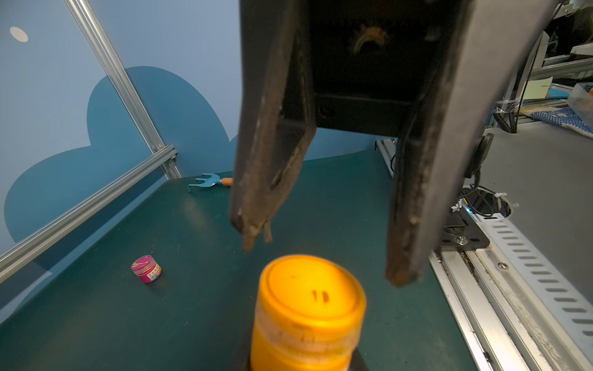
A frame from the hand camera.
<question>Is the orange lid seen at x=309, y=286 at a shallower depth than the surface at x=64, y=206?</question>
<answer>Yes</answer>
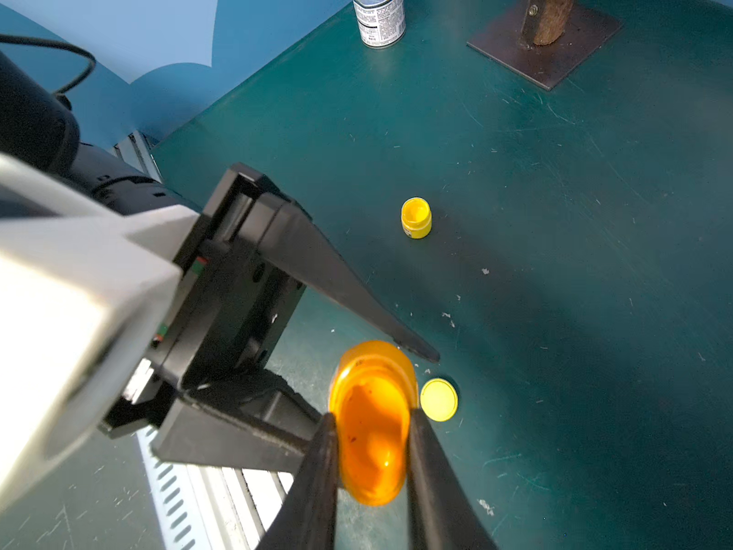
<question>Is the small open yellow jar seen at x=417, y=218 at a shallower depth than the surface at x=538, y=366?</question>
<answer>No</answer>
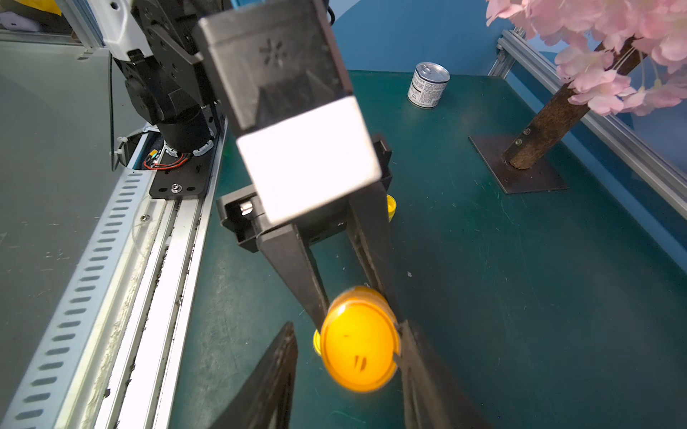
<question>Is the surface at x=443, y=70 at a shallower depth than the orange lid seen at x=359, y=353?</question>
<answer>No</answer>
